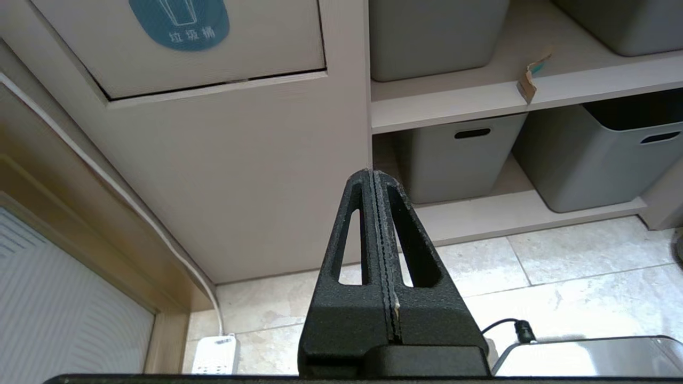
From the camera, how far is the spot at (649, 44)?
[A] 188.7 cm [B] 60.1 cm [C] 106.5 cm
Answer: [B]
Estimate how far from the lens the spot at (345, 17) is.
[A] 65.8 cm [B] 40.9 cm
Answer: [B]
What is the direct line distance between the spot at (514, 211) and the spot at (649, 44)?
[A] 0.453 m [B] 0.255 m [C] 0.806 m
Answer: [A]
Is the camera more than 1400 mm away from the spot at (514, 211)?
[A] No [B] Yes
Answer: [A]
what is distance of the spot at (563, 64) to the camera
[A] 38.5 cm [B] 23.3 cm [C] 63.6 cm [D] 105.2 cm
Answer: [C]
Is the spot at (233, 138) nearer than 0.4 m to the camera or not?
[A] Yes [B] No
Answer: [B]
